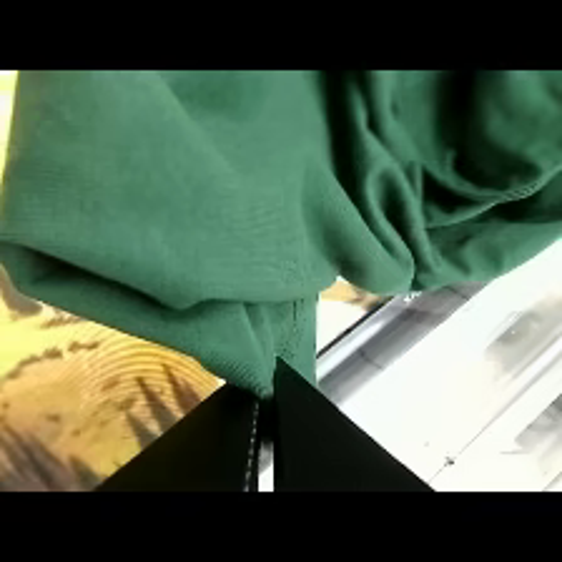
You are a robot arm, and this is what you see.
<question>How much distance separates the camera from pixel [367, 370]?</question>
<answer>Roughly 33.5 cm.</answer>
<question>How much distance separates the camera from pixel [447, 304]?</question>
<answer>Roughly 34.9 cm.</answer>
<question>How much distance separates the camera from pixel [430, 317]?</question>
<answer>Roughly 34.7 cm.</answer>
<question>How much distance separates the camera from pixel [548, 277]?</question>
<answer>Roughly 38.4 cm.</answer>
